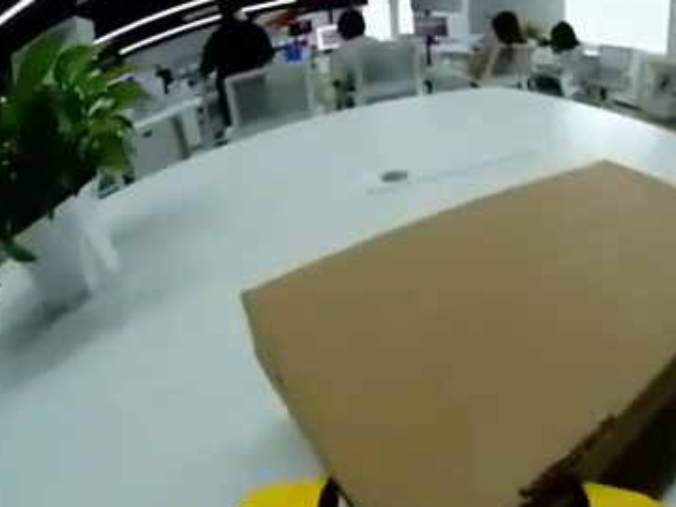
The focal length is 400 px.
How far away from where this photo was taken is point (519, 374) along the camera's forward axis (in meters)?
0.112

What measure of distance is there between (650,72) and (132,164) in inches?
201.99

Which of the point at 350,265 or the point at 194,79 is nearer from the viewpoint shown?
the point at 350,265

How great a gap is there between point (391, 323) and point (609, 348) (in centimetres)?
8.2

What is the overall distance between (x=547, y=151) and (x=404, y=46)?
2161mm

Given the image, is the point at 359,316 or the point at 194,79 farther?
the point at 194,79

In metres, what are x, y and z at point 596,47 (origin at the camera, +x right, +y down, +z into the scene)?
(2.614, -2.444, 3.315)

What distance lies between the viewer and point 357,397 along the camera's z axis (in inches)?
4.80

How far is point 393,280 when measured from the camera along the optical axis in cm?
17.3

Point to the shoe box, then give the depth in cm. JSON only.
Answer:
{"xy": [494, 352], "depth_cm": 12.3}

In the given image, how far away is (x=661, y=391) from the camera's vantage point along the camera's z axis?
0.103 m

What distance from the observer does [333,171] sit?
24.35 inches

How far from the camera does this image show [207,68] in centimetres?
247.9

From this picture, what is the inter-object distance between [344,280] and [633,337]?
12.5 cm

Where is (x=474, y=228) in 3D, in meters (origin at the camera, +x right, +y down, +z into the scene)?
(0.070, -0.014, 0.196)

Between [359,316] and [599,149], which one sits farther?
[599,149]

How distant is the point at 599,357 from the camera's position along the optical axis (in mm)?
108

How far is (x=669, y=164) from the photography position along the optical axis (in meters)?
0.481
